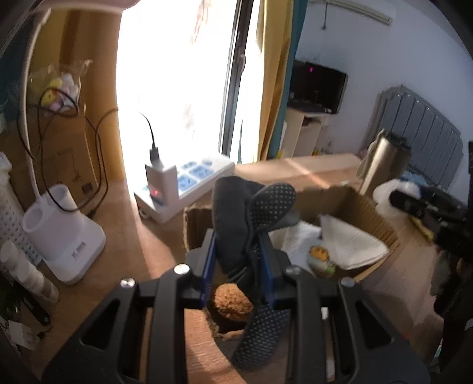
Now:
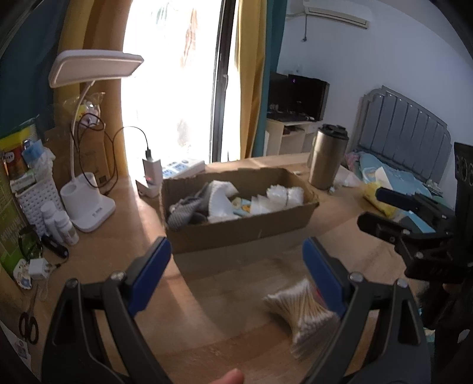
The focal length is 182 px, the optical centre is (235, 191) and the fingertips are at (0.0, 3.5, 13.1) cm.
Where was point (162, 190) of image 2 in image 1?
[187, 225]
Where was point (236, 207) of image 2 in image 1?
[303, 253]
